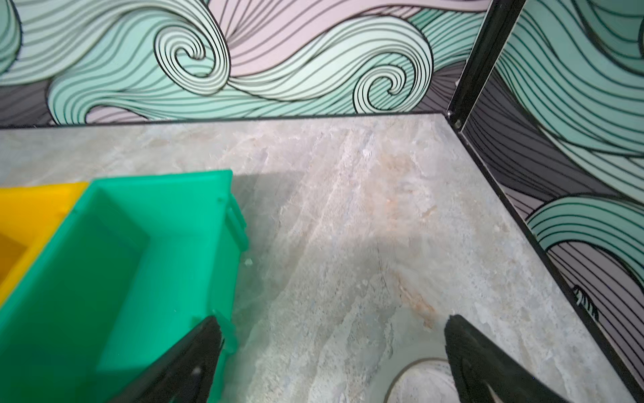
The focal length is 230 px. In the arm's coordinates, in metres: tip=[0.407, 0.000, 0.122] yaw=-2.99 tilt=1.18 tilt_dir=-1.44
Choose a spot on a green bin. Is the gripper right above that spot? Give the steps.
Green bin: at (132, 272)
Going straight down, the gripper lands at: (324, 367)
Offset right in the image ≈ -0.185 m
Offset up in the image ≈ 0.072 m
Image right, in the arm's axes = (cos(yaw), sin(yaw)) = (cos(-2.99), sin(-2.99)) = (-0.989, -0.151)
Image up, in the arm's axes = (-sin(yaw), cos(yaw)) = (0.151, -0.989)
Move = offset right · image right + offset up · image up = -0.185 · (-0.989, -0.151) + 0.072 · (0.151, -0.989) = (0.194, -0.043) m
Goal = tip + move = (0.407, 0.000) + (0.194, -0.043) = (0.601, -0.043) m
Distance to move = √(0.194² + (-0.043)²) = 0.199 m
Lined up (within 0.02 m)? 0.199 ≥ 0.02, so no
